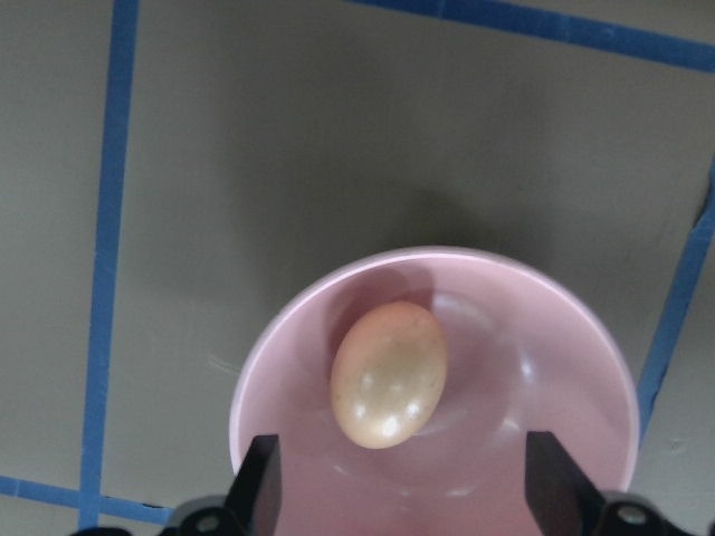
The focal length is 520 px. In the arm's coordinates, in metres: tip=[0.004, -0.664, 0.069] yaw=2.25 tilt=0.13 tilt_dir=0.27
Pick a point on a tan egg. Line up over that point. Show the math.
Tan egg: pixel (389, 375)
Going straight down, the gripper lands at: (398, 411)
Gap right in the picture ≈ -0.003 m
Gap up in the picture ≈ 0.012 m
Picture right, in the arm's axes = (cos(yaw), sin(yaw)) = (cos(2.25), sin(2.25)) = (-0.628, 0.778)
Picture up, in the arm's axes = (-sin(yaw), cos(yaw)) = (-0.778, -0.628)
Move = gap right × picture right + gap up × picture up = -0.003 × (-0.628, 0.778) + 0.012 × (-0.778, -0.628) = (-0.007, -0.010) m
New position = tip + move = (0.004, -0.664) + (-0.007, -0.010) = (-0.003, -0.674) m
Distance to move = √((-0.007)² + (-0.010)²) = 0.012 m
Lined up already (within 0.02 m)? 0.012 < 0.02, so yes
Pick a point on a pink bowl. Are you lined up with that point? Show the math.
Pink bowl: pixel (559, 359)
Going straight down, the gripper lands at: (398, 411)
Gap right in the picture ≈ 0.059 m
Gap up in the picture ≈ 0.017 m
Picture right, in the arm's axes = (cos(yaw), sin(yaw)) = (cos(2.25), sin(2.25)) = (-0.628, 0.778)
Picture up, in the arm's axes = (-sin(yaw), cos(yaw)) = (-0.778, -0.628)
Move = gap right × picture right + gap up × picture up = 0.059 × (-0.628, 0.778) + 0.017 × (-0.778, -0.628) = (-0.050, 0.035) m
New position = tip + move = (0.004, -0.664) + (-0.050, 0.035) = (-0.046, -0.629) m
Distance to move = √((-0.050)² + 0.035²) = 0.061 m
Lined up (within 0.02 m)? 0.061 ≥ 0.02, so no
